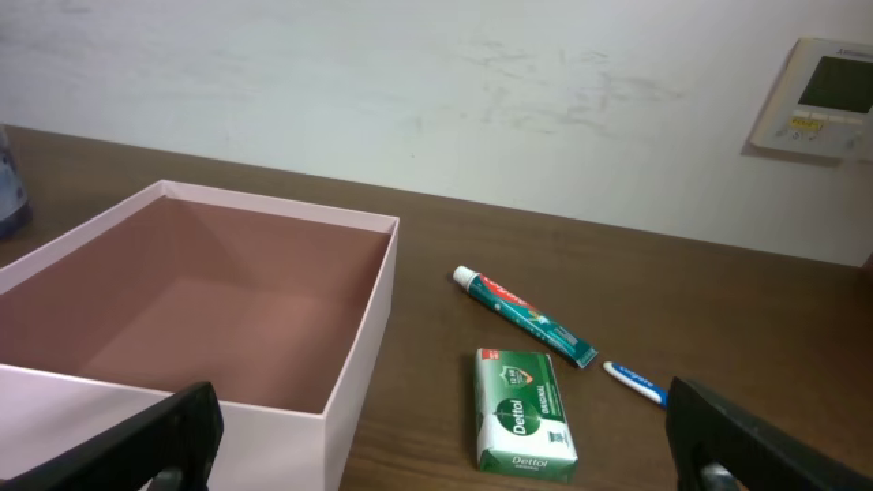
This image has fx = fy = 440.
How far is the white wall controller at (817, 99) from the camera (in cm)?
49.7
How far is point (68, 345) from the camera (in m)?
0.281
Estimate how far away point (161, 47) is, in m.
0.575
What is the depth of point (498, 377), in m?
0.301
